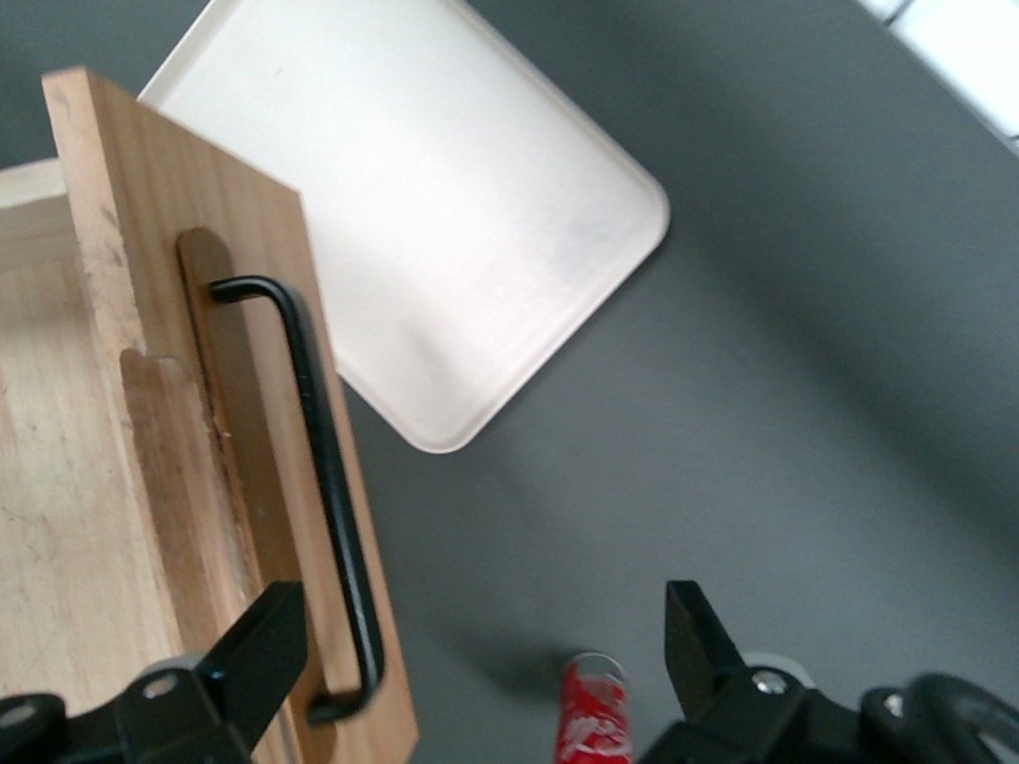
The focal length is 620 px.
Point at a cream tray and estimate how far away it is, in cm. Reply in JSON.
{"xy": [432, 223], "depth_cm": 47.5}
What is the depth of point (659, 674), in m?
0.485
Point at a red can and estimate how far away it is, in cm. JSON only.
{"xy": [593, 707], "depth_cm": 42.4}
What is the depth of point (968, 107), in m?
0.423
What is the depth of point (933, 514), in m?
0.450
